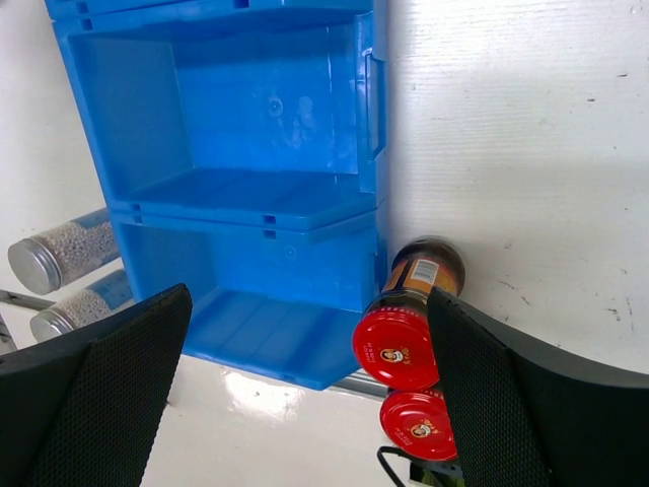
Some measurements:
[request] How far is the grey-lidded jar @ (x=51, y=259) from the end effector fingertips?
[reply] 35.1 centimeters
